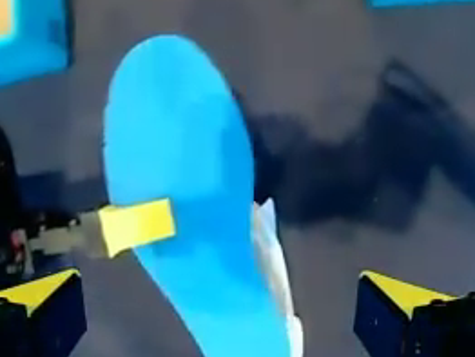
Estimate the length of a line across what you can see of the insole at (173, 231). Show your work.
Real span ≈ 7.8 cm
Opposite edges: (124, 245), (253, 210)
Apparent span = sqrt((253 - 124)^2 + (245 - 210)^2) = 134 px
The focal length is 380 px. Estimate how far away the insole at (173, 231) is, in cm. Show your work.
Distance from the camera = focal length * real span / apparent span = 380 * 7.8 / 134 = 22.1 cm
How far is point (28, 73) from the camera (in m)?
0.460
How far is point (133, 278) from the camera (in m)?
0.472
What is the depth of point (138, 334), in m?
0.470
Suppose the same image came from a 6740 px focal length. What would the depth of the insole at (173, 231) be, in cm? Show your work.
Distance from the camera = focal length * real span / apparent span = 6740 * 7.8 / 134 = 392.3 cm
